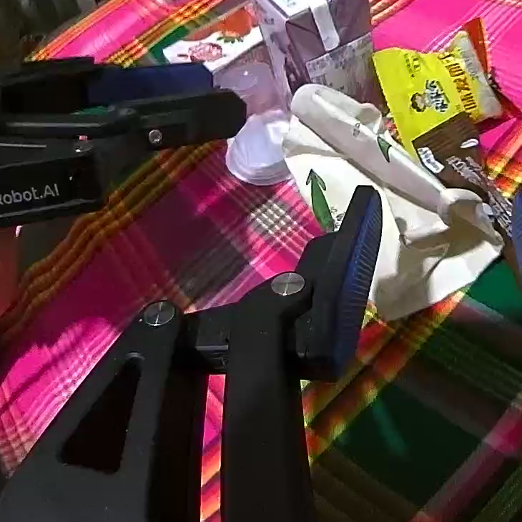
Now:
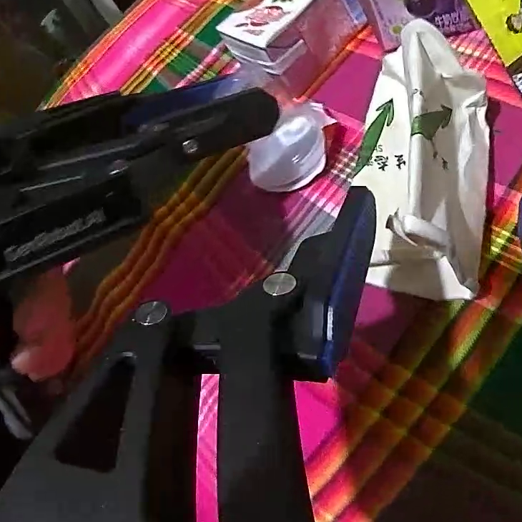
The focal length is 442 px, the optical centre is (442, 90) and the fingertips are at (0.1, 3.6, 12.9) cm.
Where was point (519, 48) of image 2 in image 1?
[421, 126]
